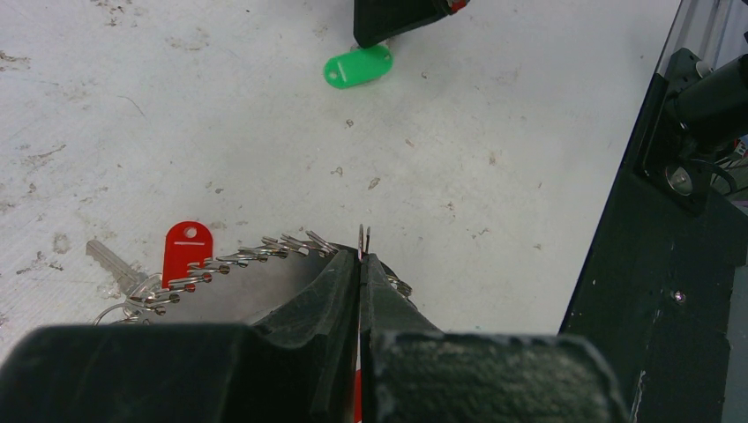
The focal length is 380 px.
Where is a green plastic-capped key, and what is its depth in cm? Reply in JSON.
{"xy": [362, 65], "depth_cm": 25.5}
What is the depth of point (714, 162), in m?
0.353
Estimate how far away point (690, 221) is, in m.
0.323
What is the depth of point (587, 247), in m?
0.282
